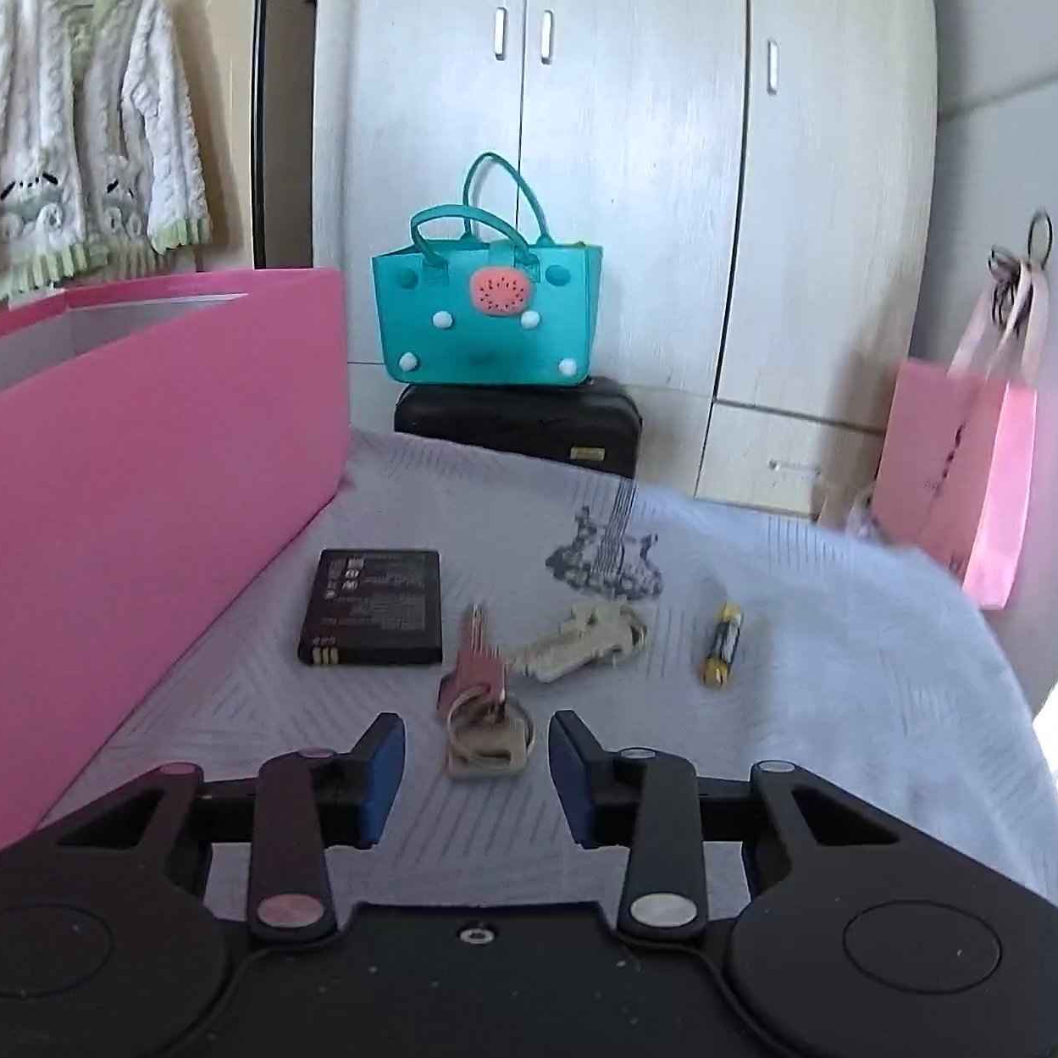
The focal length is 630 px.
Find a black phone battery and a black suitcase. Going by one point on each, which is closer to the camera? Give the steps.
Black phone battery: at (375, 606), depth ~ 22.5 cm
Black suitcase: at (517, 424), depth ~ 83.9 cm
Depths: 22.5 < 83.9
Answer: black phone battery
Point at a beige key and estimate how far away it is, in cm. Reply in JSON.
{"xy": [581, 640], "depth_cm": 21.5}
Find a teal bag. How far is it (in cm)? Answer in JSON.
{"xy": [484, 314], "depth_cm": 80.1}
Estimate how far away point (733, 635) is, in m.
0.219
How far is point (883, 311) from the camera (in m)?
0.821
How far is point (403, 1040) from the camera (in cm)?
4.1
